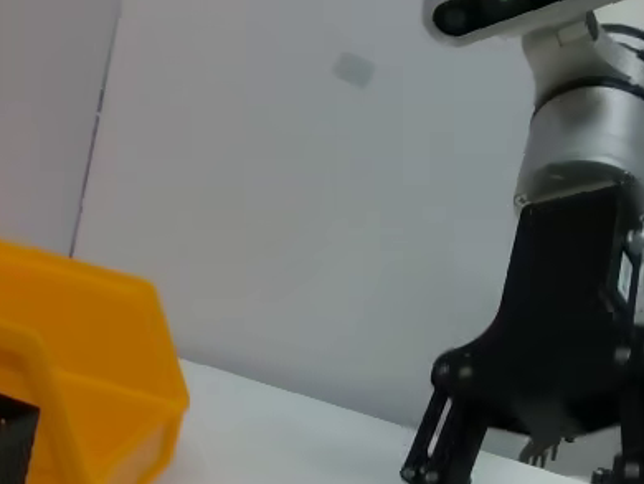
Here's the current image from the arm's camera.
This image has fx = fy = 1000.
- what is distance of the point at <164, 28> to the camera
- 82.0 centimeters
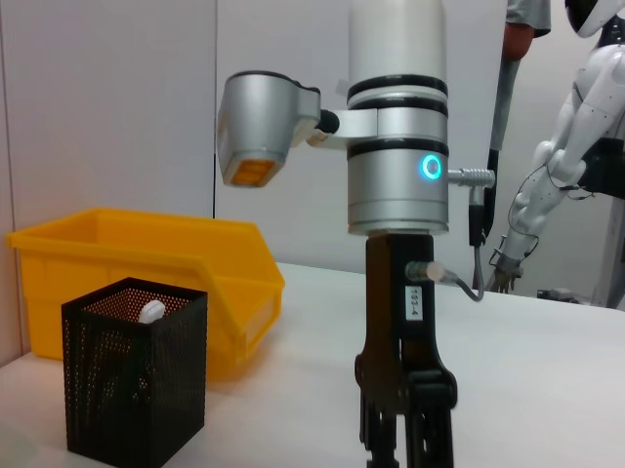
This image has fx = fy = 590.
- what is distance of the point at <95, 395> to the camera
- 40.3 centimeters
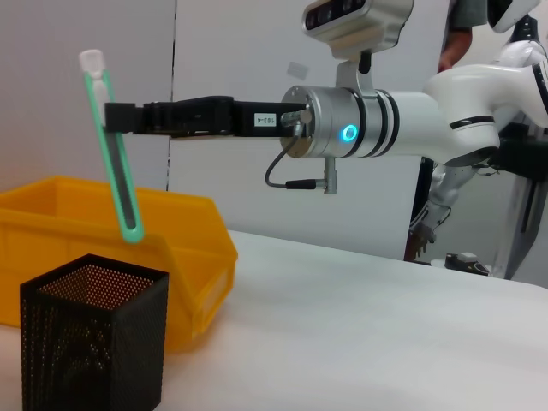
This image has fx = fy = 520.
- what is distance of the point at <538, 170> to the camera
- 185.9 centimeters
